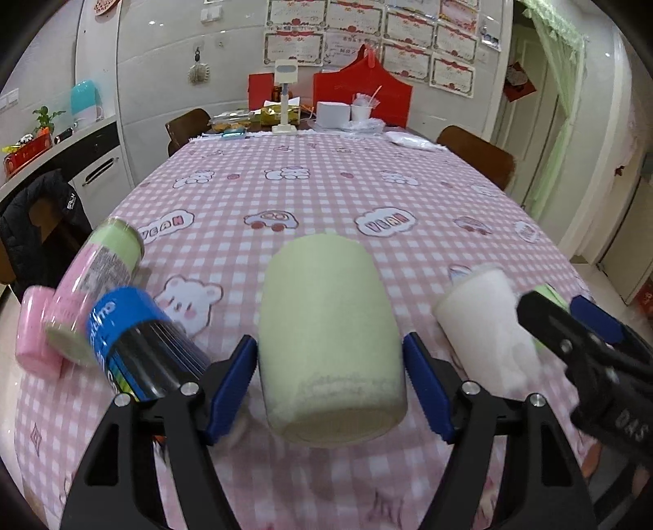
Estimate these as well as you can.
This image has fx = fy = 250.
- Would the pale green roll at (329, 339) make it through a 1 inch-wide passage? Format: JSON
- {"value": false}
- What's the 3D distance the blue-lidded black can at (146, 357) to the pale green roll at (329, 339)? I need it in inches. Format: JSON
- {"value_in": 3.6}
